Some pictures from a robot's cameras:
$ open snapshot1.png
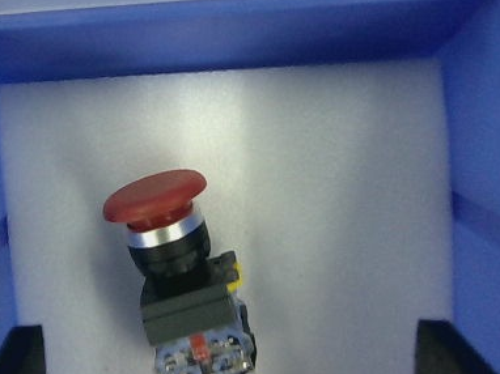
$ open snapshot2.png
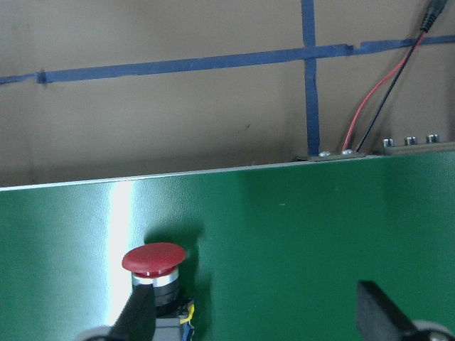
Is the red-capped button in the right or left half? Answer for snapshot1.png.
left
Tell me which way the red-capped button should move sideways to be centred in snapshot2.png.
right
